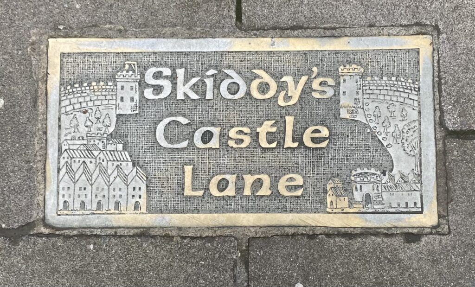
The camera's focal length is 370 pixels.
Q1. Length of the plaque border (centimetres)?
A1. 39.5

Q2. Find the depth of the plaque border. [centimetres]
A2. 37.9

